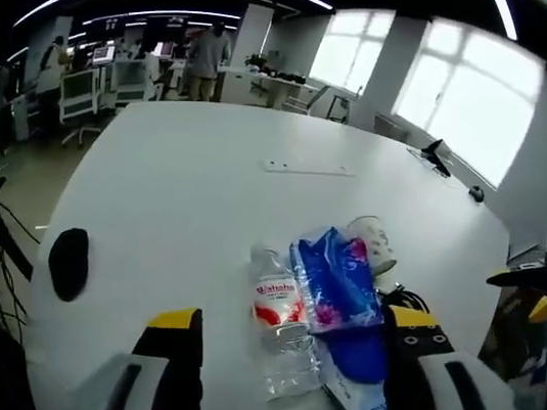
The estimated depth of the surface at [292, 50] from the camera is 4.599 meters.
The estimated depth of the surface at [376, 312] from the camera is 0.224 meters.
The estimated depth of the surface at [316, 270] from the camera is 0.256 meters.
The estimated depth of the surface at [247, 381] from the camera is 0.157 meters.
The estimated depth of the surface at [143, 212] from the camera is 0.296 meters.
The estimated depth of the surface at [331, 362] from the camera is 0.180 meters.
